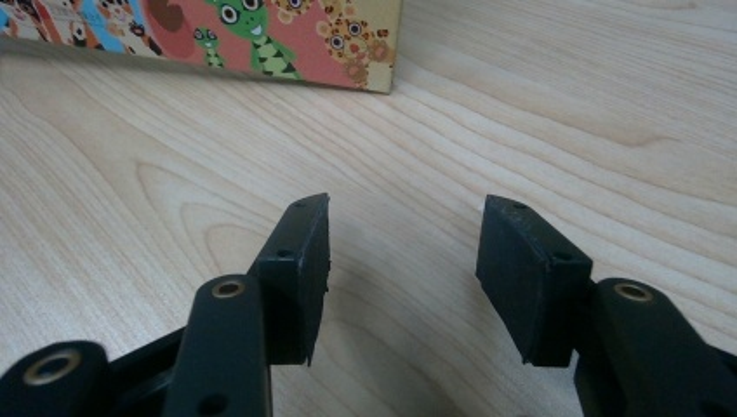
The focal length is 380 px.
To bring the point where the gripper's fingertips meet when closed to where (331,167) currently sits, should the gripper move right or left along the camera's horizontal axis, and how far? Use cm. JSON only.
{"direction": "left", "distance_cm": 2.2}

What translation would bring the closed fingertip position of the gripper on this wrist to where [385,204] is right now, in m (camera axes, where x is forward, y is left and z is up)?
(0.017, 0.003, 0.008)

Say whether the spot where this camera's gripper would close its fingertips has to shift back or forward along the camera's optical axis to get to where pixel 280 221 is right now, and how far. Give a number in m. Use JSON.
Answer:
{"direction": "back", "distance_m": 0.026}

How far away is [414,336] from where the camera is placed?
0.344 ft

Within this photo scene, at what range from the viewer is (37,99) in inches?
6.81

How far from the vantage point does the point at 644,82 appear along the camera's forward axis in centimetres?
15.5

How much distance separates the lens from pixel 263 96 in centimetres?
16.4

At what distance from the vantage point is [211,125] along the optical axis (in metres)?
0.156

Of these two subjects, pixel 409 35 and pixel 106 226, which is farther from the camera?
pixel 409 35

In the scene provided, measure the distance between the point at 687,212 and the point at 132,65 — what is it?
0.779ft

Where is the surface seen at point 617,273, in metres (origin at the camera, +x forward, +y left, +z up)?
(0.111, -0.074, -0.019)

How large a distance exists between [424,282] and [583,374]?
51 millimetres

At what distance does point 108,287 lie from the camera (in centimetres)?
11.9

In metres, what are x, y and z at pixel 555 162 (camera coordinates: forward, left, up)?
(0.135, -0.067, 0.016)

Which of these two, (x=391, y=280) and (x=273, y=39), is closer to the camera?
(x=391, y=280)

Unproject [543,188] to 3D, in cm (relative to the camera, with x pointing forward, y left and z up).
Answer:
(12.9, -6.0, 0.7)

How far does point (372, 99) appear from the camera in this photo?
159mm

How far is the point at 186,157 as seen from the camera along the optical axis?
14.7cm

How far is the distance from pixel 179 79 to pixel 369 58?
3.61 inches

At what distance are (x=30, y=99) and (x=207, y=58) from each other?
90 millimetres

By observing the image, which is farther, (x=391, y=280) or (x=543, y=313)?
(x=391, y=280)

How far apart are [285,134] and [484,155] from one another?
3.03 inches

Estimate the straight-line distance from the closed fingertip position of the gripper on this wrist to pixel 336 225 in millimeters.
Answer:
24

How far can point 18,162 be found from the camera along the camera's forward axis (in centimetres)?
15.1

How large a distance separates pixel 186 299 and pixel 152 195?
4.6cm

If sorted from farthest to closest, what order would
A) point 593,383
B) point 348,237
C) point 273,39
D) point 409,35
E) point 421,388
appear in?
point 409,35 → point 273,39 → point 348,237 → point 421,388 → point 593,383

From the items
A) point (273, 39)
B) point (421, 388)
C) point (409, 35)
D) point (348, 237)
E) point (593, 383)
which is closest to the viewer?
point (593, 383)
